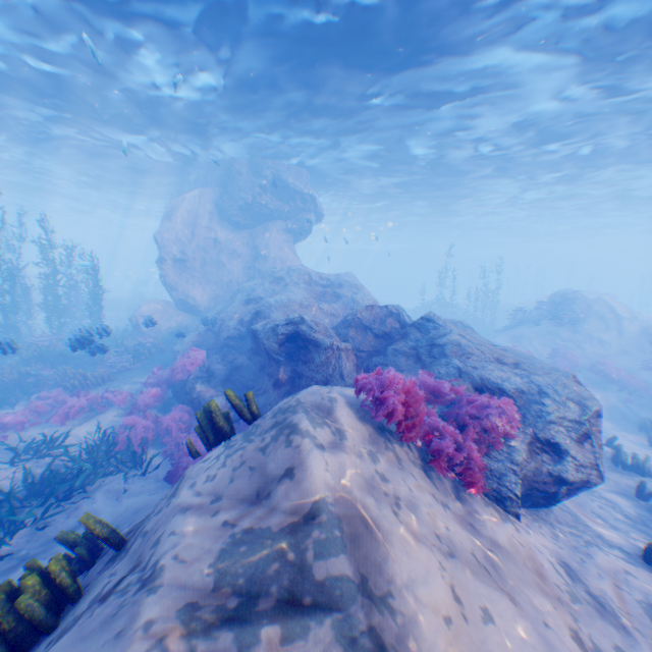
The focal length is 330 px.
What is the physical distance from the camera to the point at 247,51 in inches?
445

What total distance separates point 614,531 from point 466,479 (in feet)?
14.5

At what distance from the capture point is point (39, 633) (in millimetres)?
3146

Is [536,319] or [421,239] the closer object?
[536,319]

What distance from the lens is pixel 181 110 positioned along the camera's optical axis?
15547mm

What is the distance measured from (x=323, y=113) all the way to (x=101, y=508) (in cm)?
1700

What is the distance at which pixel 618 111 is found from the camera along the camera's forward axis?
14.4 meters

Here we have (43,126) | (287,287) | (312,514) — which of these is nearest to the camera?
(312,514)

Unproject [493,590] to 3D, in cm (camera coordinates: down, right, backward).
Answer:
(267, 169, -330)

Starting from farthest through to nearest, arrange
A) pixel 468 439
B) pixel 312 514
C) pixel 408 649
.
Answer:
pixel 468 439 > pixel 312 514 > pixel 408 649

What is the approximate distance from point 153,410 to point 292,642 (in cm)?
1076

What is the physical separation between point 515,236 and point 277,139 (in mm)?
49033

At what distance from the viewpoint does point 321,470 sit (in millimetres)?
3250

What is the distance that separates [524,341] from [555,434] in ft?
56.2

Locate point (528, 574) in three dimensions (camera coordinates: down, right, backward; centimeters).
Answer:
(307, 251, -404)

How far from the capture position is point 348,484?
330 cm

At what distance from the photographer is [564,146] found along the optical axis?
18172mm

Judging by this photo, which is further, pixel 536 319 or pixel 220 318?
pixel 536 319

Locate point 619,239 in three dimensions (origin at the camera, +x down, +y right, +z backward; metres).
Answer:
(-14.09, 48.09, -53.34)

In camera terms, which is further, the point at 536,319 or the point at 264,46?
the point at 536,319

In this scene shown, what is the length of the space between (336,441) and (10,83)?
20.2 meters

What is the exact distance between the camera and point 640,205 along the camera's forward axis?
3062cm

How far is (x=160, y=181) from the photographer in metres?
27.8
